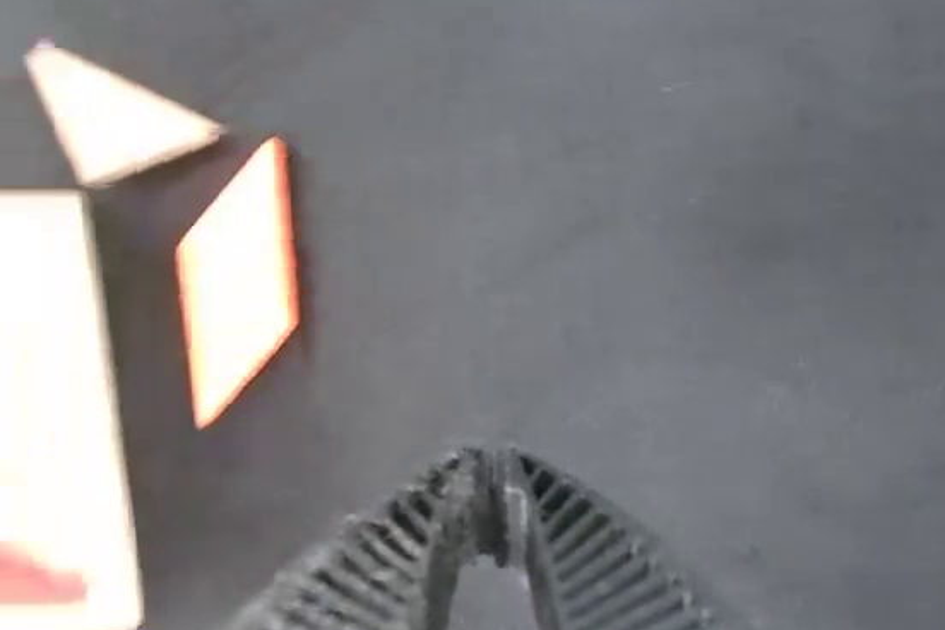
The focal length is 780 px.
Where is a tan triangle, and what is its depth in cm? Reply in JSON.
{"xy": [112, 110], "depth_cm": 20.0}
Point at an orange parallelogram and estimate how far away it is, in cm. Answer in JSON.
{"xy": [242, 281], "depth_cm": 20.0}
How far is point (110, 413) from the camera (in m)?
0.21
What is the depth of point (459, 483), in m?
0.12
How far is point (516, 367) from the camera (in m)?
0.21
